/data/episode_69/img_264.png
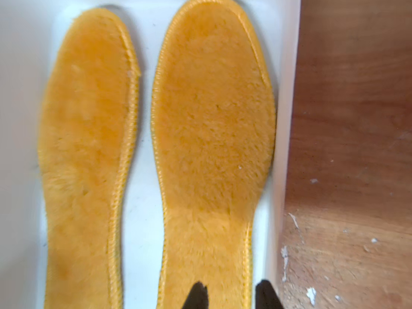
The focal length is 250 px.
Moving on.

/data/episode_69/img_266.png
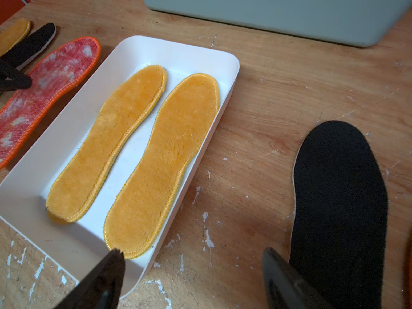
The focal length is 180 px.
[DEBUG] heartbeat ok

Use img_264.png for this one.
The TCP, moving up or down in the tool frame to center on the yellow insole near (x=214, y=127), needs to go 3 cm up.
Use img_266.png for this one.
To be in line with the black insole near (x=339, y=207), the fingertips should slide 14 cm to the right.
